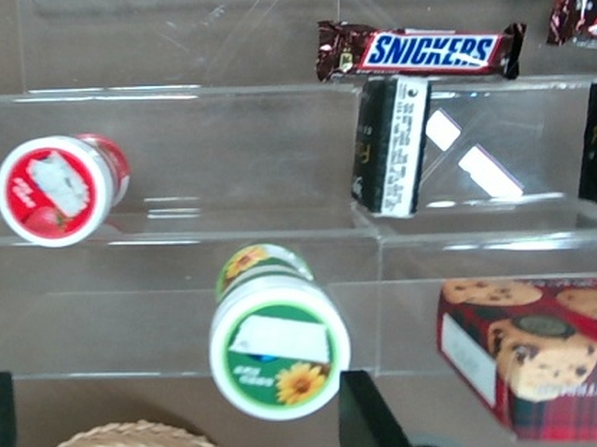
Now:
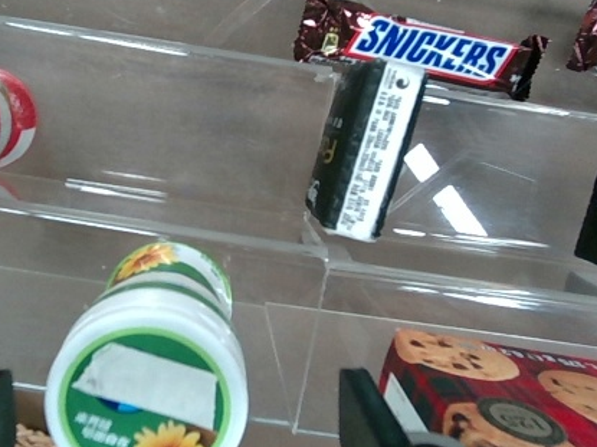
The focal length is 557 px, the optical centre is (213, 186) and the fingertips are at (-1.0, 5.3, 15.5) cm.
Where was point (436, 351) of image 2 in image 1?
[475, 291]
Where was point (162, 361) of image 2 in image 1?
[286, 321]
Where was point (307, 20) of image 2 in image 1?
[323, 46]
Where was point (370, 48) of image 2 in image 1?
[379, 59]
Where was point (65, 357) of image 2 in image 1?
[221, 331]
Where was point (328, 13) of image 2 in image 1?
[340, 37]
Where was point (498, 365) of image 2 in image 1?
[525, 293]
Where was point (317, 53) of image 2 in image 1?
[336, 71]
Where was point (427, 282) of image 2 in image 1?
[462, 240]
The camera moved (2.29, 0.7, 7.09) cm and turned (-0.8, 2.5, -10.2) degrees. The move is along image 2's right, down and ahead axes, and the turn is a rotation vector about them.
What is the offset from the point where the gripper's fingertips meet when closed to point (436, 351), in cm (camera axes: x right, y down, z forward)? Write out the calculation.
In image 1: (475, 291)
Lens distortion: small
Corrected for the turn = (475, 291) rotated by (0.8, -2.5, 10.2) degrees = (424, 323)
Shift in y = 323 - 351 = -28 px
Pixels from centre = 323 - 186 = 137 px
Depth = (focal length · move down - pixels from centre · move ahead) / shift = (557 · 0.7 - 137 · 7.09) / (-28) = (389.9 - 971.33) / (-28) = -581.43 / (-28) = 20.8 cm
Right of the camera = (x - centre x) · depth / focal length = (436 - 213) · 20.8 / 557 = 8.3 cm
Down from the camera = (y - centre y) · depth / focal length = (351 - 186) · 20.8 / 557 = 6.2 cm
From the fingertips = (right, down, depth) - fingertips = (8.3, 6.2, 20.8) - (-1.0, 5.3, 15.5) = (9.3, 0.9, 5.3) cm
Between the fingers? no
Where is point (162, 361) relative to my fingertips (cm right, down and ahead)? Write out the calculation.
In image 1: (286, 321)
Lens distortion: small
Corrected for the turn = (286, 321) rotated by (0.8, -2.5, 10.2) degrees = (237, 321)
Shift in x = 237 - 162 = 75 px
Pixels from centre = 237 - 213 = 24 px
Depth = (focal length · move right - pixels from centre · move ahead) / shift = (557 · 2.29 - 24 · 7.09) / 75 = (1275.53 - 170.16) / 75 = 1105.37 / 75 = 14.7 cm
Right of the camera = (x - centre x) · depth / focal length = (162 - 213) · 14.7 / 557 = -1.3 cm
Down from the camera = (y - centre y) · depth / focal length = (361 - 186) · 14.7 / 557 = 4.6 cm
From the fingertips = (right, down, depth) - fingertips = (-1.3, 4.6, 14.7) - (-1.0, 5.3, 15.5) = (-0.3, -0.7, -0.8) cm
Between the fingers? yes
